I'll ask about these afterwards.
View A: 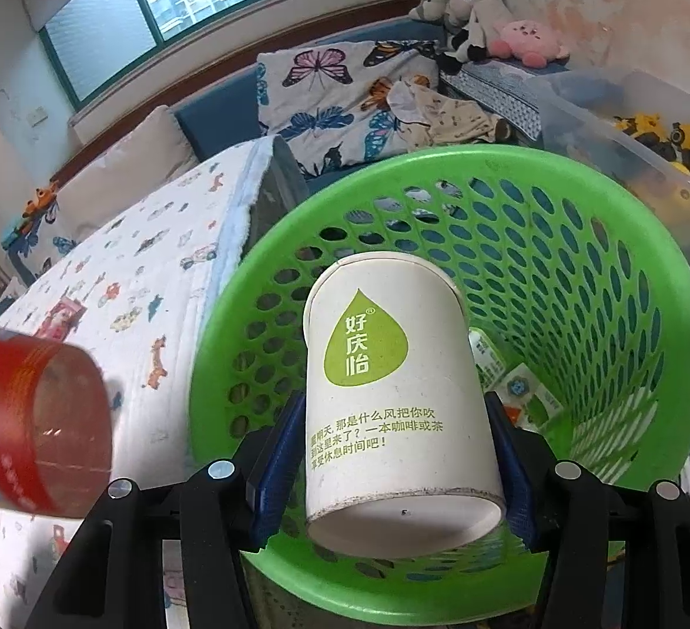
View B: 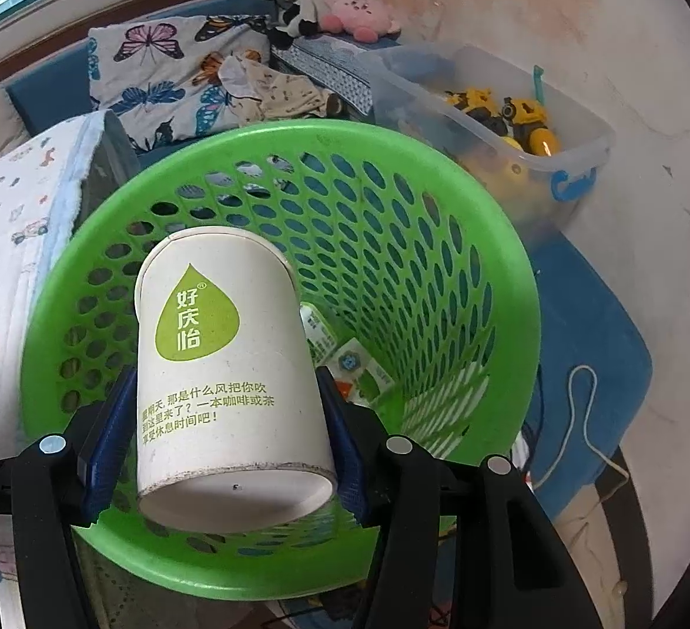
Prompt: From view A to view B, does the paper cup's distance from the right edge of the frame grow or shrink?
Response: grow

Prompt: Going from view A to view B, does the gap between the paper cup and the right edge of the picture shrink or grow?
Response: grow

